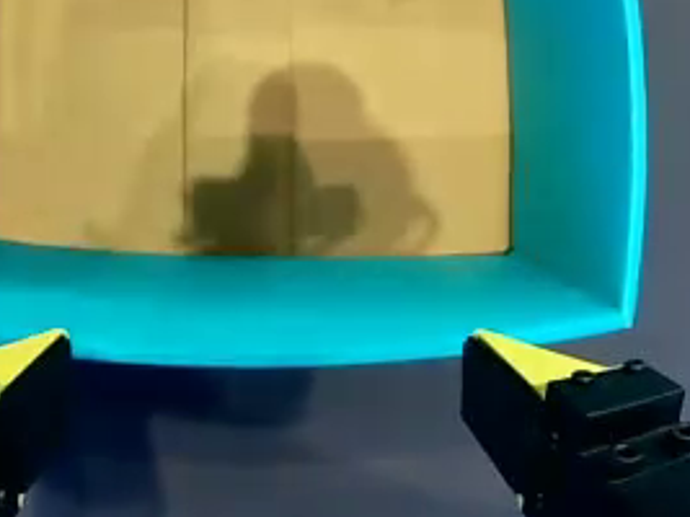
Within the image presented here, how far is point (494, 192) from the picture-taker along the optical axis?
0.355 meters

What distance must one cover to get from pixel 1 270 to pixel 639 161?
1.096 feet

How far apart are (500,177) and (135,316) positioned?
24.4cm

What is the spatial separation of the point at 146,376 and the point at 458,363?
0.217 metres

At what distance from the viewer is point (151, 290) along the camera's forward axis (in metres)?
0.269

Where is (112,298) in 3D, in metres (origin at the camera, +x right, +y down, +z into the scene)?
(-0.114, 0.024, 0.255)

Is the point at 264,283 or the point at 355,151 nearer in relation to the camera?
the point at 264,283

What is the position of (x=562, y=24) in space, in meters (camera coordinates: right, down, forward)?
(0.123, -0.120, 0.264)

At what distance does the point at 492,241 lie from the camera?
36.2 cm

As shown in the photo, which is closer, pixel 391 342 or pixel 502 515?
pixel 391 342

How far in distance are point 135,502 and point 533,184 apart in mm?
367

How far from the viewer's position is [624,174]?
0.228 metres

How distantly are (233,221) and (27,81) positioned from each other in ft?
0.540

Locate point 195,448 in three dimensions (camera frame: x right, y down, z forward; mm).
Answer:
(-103, 143, 374)

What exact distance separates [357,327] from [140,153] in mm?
179

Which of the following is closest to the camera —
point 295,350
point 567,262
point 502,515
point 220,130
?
point 295,350

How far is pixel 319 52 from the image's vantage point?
31.9 cm

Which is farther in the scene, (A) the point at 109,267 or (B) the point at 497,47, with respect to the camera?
(B) the point at 497,47

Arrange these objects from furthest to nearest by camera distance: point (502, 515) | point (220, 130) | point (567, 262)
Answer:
point (502, 515)
point (220, 130)
point (567, 262)

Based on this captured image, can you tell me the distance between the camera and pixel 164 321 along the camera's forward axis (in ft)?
0.775

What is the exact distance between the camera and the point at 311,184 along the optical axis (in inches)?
13.25

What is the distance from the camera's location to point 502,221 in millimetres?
361

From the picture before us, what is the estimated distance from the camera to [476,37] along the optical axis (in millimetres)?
331
